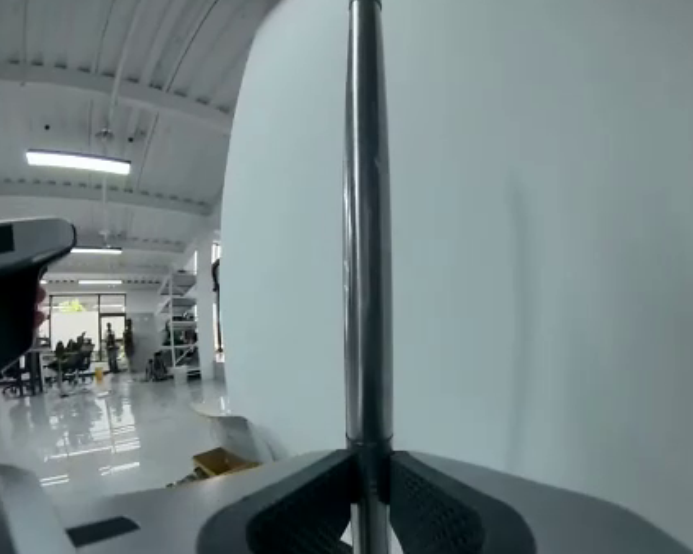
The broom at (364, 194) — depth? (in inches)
4.3 inches

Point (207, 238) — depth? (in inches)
188.0 inches

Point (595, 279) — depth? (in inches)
7.7 inches

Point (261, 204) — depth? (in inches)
28.1 inches

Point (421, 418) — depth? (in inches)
12.2 inches

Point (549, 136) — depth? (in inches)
9.6 inches

